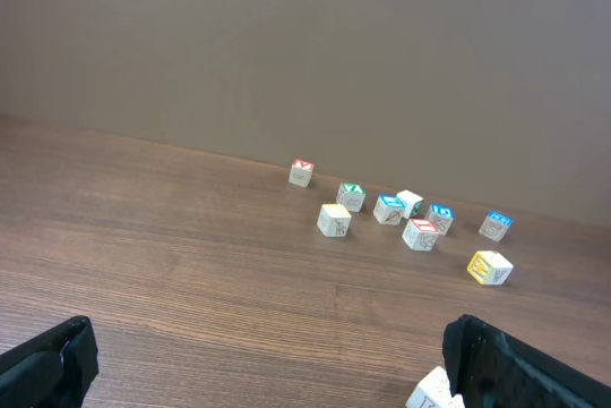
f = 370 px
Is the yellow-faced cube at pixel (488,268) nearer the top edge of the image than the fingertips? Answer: Yes
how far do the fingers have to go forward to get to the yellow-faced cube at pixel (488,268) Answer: 0.281 meters
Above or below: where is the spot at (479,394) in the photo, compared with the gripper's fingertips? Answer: Below
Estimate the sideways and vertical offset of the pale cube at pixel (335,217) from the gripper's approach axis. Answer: Right: 0.072 meters and down: 0.141 meters
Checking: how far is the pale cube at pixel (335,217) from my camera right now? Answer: 0.453 meters
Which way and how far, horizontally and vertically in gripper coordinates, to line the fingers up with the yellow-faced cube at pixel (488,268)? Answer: Right: 0.247 meters and down: 0.182 meters
